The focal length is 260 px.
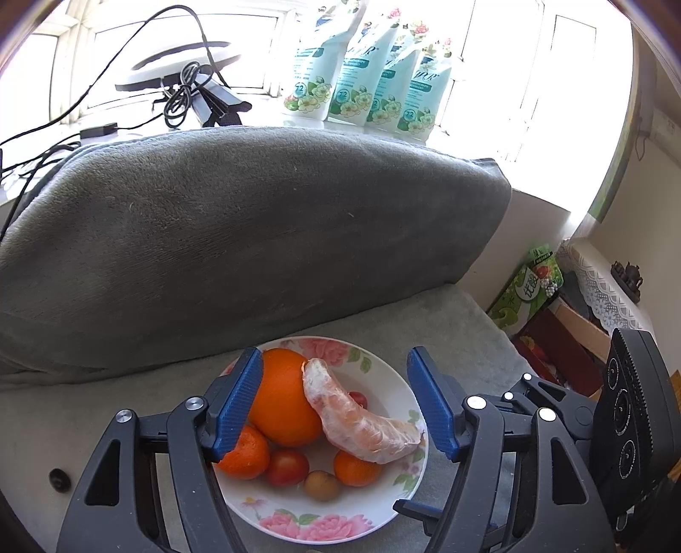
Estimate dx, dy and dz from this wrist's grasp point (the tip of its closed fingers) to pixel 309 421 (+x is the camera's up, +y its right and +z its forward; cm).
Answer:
(-5.9, -1.7, 2.9)

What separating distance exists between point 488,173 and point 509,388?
10.87 inches

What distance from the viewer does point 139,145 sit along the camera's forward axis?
0.10m

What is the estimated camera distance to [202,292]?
17.4 centimetres

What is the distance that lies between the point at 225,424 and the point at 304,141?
16.1 cm

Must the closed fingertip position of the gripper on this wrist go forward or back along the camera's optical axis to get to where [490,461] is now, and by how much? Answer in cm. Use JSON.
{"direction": "back", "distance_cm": 8.3}

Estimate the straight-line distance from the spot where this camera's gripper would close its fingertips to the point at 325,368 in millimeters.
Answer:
39

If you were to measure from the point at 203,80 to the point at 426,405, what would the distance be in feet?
0.94

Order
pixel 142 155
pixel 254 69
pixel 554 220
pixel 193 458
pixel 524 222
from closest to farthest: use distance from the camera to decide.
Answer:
pixel 193 458, pixel 142 155, pixel 524 222, pixel 554 220, pixel 254 69

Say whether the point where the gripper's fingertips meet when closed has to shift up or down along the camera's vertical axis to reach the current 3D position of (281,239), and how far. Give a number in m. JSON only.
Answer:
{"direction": "up", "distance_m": 0.066}

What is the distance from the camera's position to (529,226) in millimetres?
454

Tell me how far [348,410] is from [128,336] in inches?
6.91

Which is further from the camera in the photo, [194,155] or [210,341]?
[210,341]

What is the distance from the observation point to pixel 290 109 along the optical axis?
294 millimetres

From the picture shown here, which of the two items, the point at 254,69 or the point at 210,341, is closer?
the point at 210,341

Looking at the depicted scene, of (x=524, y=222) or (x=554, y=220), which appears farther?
(x=554, y=220)

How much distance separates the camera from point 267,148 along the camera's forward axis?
0.14m

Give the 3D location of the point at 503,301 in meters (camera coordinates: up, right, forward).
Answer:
(-0.055, 0.486, 0.646)

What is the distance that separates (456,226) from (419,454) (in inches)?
9.70

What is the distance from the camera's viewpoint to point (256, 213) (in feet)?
0.51

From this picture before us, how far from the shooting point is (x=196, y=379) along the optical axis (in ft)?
0.68

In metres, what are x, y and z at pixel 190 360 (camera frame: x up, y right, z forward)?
(-0.075, -0.141, 0.219)

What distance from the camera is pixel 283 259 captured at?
0.654 feet

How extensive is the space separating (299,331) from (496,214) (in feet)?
0.98

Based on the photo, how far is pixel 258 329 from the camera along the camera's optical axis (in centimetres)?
24.6

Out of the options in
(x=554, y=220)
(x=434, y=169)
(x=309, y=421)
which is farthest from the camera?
(x=554, y=220)

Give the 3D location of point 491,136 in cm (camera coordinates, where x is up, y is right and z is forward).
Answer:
(93.5, 99.9, 126.3)
